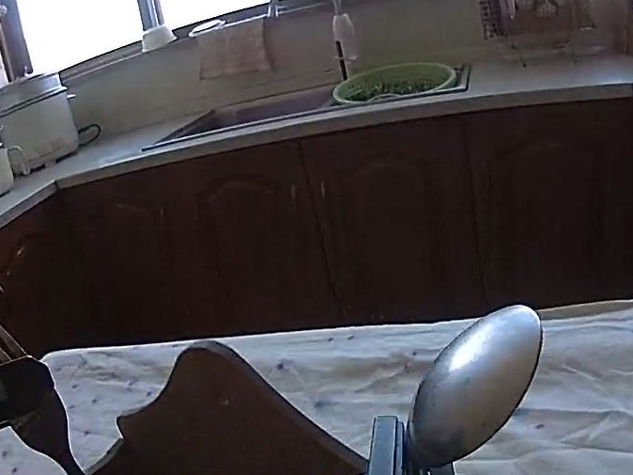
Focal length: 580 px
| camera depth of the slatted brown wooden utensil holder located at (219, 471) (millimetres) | 178 |
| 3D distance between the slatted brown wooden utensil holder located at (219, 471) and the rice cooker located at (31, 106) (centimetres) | 183 |
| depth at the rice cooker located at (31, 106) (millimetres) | 1495 |
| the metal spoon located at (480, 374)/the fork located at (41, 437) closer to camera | metal spoon |
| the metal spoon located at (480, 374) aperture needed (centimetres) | 2 |
